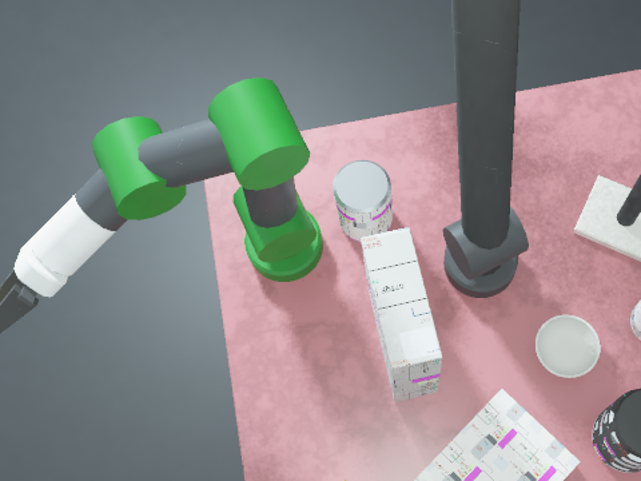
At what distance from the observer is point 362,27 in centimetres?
237.1

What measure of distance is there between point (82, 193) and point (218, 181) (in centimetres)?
29.0

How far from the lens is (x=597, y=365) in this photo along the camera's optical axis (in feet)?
3.640

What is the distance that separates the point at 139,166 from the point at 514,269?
1.612 feet

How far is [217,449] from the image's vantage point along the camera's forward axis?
79.09 inches

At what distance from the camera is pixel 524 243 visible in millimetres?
1060

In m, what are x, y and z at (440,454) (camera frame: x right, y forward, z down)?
(0.147, 1.068, 0.264)

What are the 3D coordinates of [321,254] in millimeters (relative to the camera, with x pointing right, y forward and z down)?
(1, 1190, 19)

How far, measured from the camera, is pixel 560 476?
104.5cm

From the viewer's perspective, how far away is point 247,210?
108.5 centimetres

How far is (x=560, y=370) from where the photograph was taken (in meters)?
1.103

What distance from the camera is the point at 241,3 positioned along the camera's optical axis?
2.432 m

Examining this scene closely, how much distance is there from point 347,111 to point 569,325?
1.270m

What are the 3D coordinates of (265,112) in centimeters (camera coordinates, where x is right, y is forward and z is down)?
(-5.4, 88.3, -12.6)

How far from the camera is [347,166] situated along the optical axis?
1121 mm
